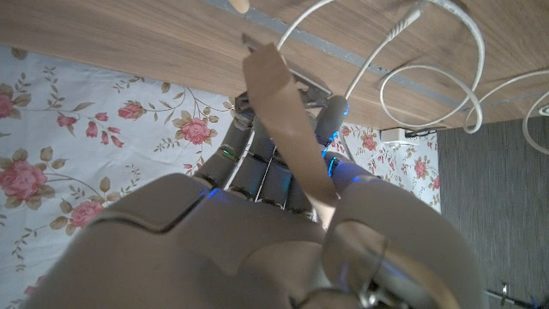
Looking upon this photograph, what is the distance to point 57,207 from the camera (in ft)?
1.130

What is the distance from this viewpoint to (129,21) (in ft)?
0.783

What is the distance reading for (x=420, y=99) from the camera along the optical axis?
1.441ft

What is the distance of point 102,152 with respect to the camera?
373mm

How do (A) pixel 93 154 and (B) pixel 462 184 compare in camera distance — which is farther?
(B) pixel 462 184

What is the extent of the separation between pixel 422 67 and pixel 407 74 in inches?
0.99

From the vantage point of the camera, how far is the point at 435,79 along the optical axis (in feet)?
1.138

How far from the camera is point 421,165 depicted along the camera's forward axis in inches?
33.42

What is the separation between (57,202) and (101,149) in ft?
0.357

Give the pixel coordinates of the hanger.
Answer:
(285, 120)

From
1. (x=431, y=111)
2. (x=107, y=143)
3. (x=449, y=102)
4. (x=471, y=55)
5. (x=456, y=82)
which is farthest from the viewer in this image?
(x=431, y=111)

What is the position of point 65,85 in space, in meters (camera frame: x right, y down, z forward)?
(-0.391, -0.129, 0.351)

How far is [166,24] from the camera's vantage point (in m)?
0.242

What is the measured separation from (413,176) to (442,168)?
3.899 ft

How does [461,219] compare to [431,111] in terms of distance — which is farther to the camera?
[461,219]

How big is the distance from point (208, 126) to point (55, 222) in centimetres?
31.5

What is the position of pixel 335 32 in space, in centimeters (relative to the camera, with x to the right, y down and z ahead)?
(7.3, -15.1, 24.2)

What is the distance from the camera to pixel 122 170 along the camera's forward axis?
0.385 metres
